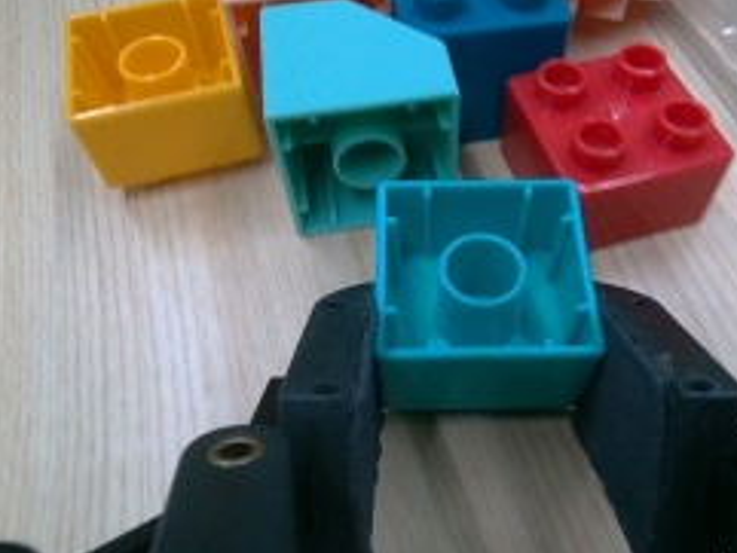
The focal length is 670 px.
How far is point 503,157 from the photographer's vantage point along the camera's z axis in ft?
0.46

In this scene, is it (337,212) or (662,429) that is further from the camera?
(337,212)

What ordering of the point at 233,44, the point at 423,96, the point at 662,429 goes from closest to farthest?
1. the point at 662,429
2. the point at 423,96
3. the point at 233,44

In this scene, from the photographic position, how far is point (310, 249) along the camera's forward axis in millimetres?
131

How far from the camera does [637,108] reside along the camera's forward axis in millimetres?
119

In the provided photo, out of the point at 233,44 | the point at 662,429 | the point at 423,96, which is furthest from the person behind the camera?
the point at 233,44

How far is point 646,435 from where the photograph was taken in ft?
0.23

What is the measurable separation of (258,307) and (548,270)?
0.181 ft

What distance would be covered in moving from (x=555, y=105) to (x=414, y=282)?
47 millimetres

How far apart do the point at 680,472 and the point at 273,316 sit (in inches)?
3.02

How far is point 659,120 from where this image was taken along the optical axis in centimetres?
11.2

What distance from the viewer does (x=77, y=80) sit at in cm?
13.1

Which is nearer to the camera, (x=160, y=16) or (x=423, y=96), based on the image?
(x=423, y=96)

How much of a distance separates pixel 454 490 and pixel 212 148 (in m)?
0.08

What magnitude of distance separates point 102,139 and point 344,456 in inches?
3.39

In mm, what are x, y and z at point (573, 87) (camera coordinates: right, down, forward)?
(38, -36, 122)

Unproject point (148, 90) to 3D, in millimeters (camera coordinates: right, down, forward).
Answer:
(-41, -35, 131)

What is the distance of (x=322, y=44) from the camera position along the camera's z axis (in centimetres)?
11.6

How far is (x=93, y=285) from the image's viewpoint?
0.13 m

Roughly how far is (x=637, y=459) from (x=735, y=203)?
79 millimetres

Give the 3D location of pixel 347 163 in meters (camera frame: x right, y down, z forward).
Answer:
(-0.004, -0.020, 0.121)

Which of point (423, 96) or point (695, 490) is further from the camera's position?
point (423, 96)

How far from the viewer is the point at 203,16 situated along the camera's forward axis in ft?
0.47
